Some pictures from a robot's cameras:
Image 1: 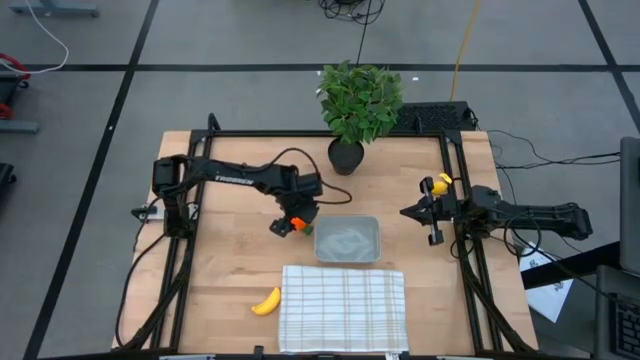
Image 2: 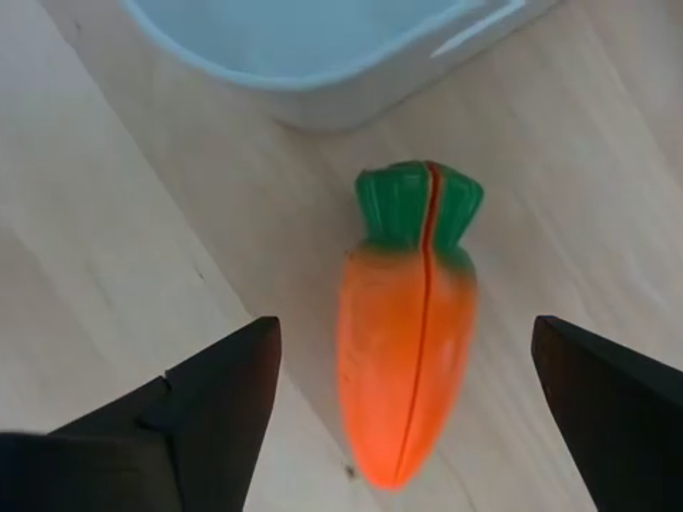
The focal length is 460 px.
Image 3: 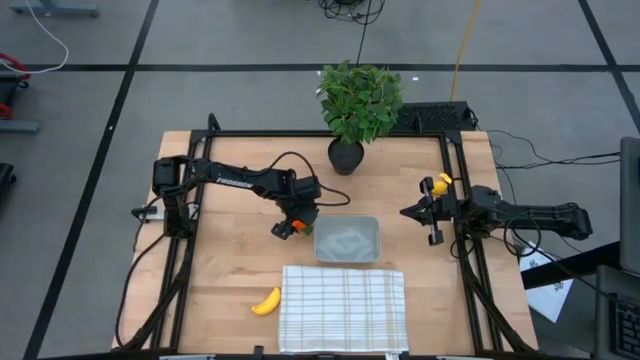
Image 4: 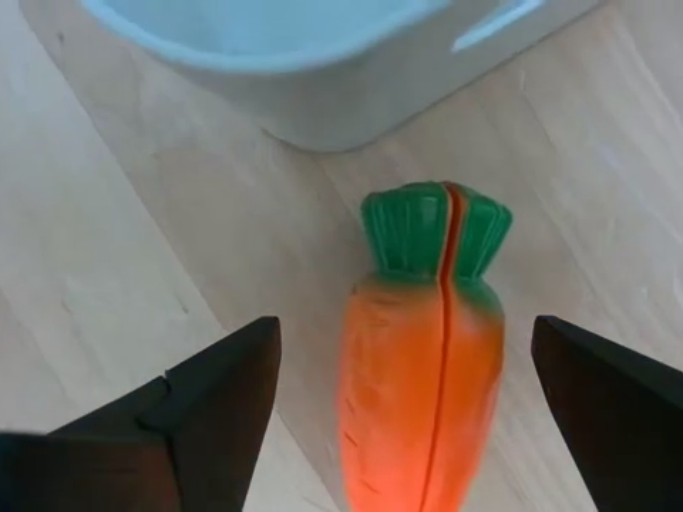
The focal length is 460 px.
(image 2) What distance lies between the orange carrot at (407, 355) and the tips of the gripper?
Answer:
0.6 cm
